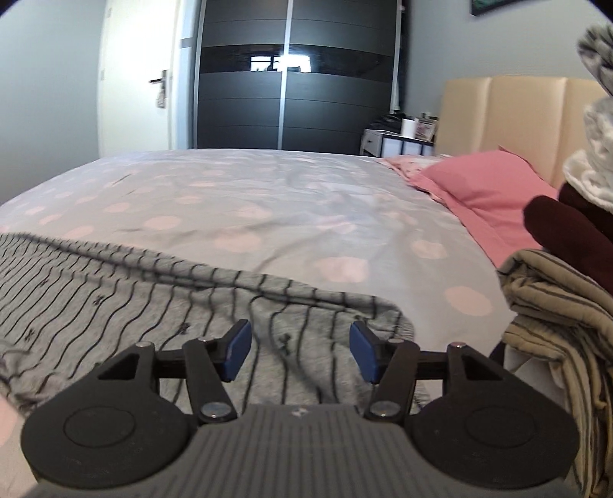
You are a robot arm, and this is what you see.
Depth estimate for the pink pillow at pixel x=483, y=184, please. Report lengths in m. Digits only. 0.59
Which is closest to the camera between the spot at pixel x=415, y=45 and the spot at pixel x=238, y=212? spot at pixel x=238, y=212
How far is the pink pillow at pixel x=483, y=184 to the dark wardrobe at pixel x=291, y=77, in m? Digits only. 1.88
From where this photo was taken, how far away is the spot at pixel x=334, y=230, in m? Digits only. 0.48
